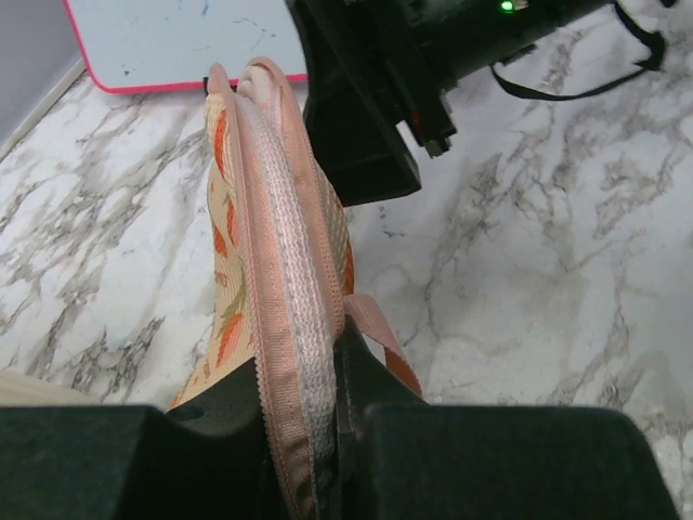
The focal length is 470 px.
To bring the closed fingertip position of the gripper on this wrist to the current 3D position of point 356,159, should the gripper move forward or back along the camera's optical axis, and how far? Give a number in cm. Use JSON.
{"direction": "forward", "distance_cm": 7.5}

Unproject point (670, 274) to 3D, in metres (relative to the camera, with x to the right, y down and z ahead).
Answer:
(0.214, 0.010, 0.309)

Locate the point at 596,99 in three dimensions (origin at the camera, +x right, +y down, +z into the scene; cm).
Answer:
(20.1, -12.9, 37.8)

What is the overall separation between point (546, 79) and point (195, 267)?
0.339m

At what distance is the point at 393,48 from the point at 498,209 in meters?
0.203

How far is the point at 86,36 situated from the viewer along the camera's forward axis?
0.486m

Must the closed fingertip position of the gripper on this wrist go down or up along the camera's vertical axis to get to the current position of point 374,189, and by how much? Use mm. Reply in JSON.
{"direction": "up", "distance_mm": 55}

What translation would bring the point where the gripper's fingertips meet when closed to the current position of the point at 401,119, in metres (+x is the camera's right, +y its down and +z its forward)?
(0.033, -0.083, 0.062)

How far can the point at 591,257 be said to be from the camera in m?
0.327

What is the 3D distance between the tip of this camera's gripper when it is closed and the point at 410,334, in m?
0.197

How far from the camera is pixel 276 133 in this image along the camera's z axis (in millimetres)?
129

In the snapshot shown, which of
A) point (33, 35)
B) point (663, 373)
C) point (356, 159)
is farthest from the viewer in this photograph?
point (33, 35)

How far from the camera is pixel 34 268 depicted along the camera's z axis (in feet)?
1.483

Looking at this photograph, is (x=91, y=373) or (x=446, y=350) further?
(x=91, y=373)

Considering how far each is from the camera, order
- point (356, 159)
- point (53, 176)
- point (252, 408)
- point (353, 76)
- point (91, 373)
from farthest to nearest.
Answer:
point (53, 176) > point (91, 373) > point (356, 159) > point (353, 76) > point (252, 408)

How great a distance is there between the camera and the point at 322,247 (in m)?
0.118

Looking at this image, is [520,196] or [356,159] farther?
[520,196]

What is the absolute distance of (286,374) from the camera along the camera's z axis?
9.2cm

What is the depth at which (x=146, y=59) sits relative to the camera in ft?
1.558

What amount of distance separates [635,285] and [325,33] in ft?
0.861

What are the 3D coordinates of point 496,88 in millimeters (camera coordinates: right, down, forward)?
(129, -148, 406)

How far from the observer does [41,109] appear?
56.2 cm

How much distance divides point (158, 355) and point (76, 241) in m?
0.166

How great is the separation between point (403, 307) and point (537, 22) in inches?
8.11

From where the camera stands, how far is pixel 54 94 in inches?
22.39

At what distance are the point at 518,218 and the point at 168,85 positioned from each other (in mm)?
369
